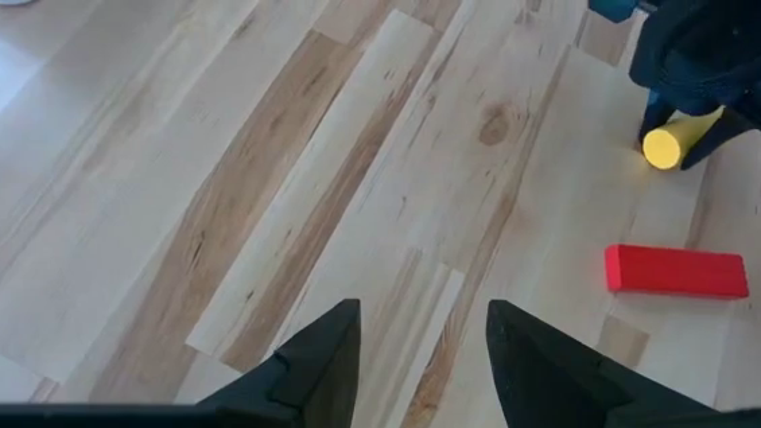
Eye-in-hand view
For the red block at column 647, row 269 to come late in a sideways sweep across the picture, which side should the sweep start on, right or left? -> Left
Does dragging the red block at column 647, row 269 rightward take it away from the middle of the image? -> Yes
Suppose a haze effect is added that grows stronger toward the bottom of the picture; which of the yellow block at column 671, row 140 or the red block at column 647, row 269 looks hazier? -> The red block
